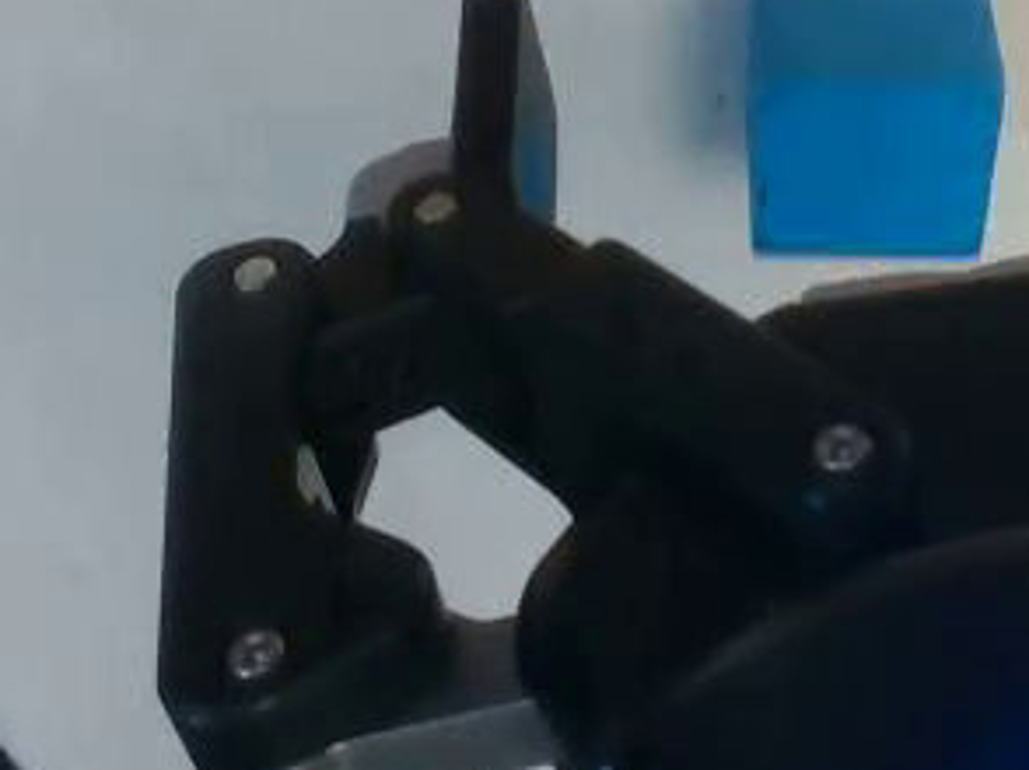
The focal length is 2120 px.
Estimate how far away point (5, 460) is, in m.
0.58
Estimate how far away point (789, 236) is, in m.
0.45
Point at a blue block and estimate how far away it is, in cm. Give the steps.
Location: (873, 99)
Endpoints: (743, 104), (1002, 104)
Apparent size = 1002 - 743 = 259 px
Physical size ≈ 5.2 cm
Depth = focal length * physical size / apparent size = 2120 * 5.2 / 259 = 42.6 cm
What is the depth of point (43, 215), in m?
0.52
